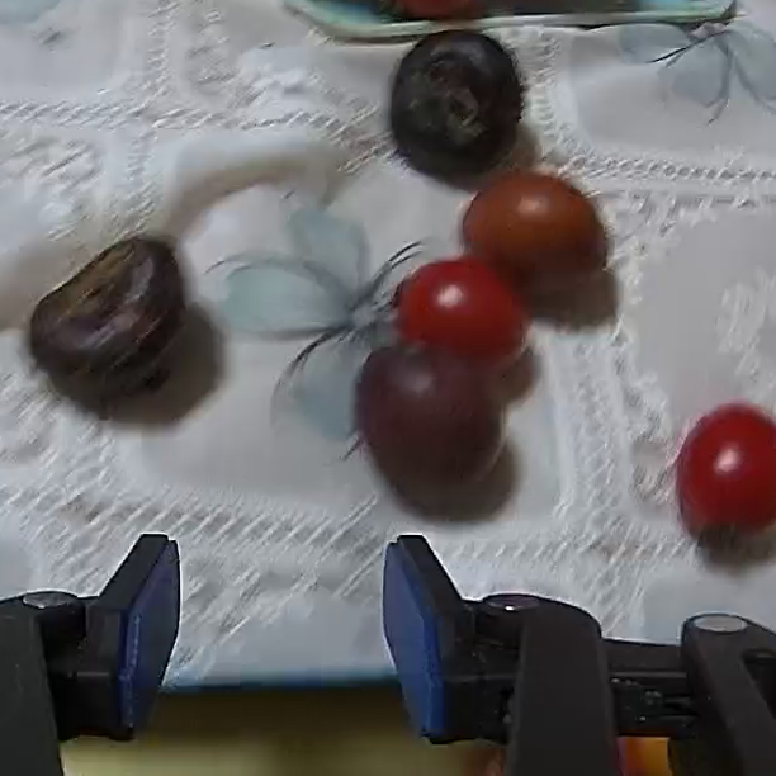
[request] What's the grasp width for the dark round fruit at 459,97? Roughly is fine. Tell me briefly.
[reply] About 4 cm across.
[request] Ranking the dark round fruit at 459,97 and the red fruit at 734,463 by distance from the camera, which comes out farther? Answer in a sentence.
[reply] The dark round fruit is more distant.
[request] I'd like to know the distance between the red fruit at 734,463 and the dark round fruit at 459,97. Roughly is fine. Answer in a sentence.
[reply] The distance is about 13 cm.
